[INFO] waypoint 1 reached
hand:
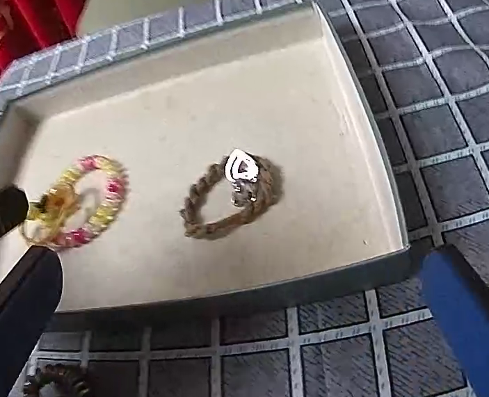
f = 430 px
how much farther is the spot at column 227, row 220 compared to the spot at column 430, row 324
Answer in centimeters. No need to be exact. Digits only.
6
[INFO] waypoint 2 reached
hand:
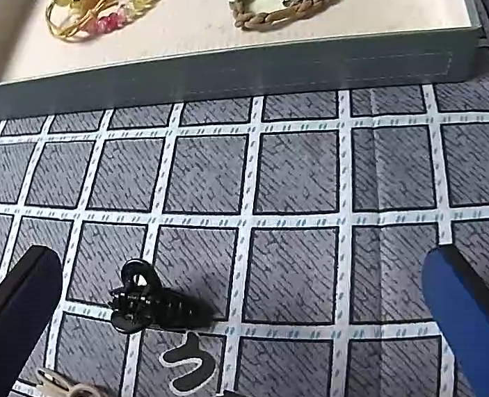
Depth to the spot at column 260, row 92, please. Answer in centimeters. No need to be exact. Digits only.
19
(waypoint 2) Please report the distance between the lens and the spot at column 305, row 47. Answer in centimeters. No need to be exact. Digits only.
16
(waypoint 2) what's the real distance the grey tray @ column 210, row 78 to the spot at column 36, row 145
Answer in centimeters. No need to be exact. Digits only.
11
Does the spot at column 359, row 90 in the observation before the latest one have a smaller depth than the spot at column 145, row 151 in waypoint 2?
no
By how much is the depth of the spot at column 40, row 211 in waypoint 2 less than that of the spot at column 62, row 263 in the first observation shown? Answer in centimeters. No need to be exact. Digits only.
7
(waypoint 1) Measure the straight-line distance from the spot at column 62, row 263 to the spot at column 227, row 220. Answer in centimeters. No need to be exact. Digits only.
12
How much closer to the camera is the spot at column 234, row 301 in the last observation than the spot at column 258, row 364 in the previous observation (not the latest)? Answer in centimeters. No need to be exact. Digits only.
4
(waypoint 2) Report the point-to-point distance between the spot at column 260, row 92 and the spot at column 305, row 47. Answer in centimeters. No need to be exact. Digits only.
4
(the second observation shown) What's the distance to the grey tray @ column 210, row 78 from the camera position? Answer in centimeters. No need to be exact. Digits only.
18
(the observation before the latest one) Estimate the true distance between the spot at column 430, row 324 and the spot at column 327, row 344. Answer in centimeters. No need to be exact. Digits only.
5
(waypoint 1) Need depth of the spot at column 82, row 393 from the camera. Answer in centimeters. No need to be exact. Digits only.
21
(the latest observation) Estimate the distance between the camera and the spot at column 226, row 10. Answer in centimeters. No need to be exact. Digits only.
22
